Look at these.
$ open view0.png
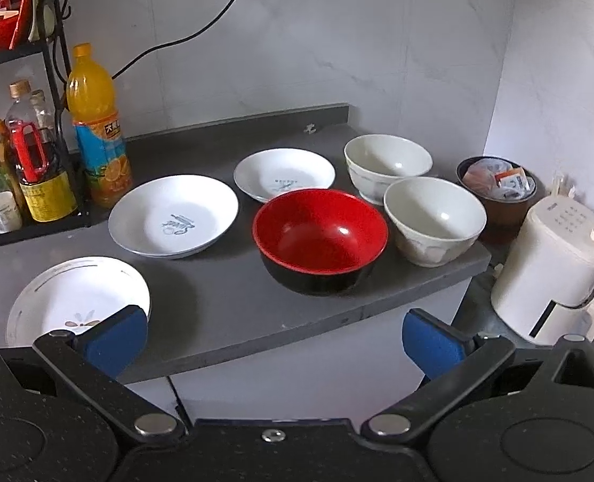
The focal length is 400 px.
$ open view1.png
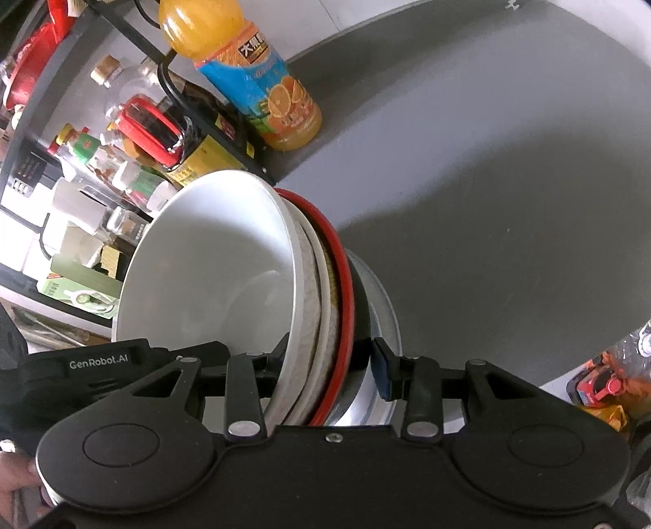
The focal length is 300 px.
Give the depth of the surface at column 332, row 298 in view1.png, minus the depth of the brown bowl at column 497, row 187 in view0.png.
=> -80.0 cm.
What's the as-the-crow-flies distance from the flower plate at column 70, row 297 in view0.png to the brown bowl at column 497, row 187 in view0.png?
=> 95.3 cm.
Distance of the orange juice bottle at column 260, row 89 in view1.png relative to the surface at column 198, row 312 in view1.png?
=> 23.6 cm.
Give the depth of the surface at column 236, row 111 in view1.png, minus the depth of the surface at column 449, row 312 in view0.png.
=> -29.5 cm.
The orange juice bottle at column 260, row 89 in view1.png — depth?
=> 27.1 cm.
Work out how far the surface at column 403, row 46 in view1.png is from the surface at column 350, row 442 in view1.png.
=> 49.0 cm.
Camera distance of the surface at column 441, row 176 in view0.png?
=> 116.0 cm.
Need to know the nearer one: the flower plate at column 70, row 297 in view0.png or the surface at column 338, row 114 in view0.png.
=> The flower plate at column 70, row 297 in view0.png.
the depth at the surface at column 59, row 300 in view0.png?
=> 45.7 cm.
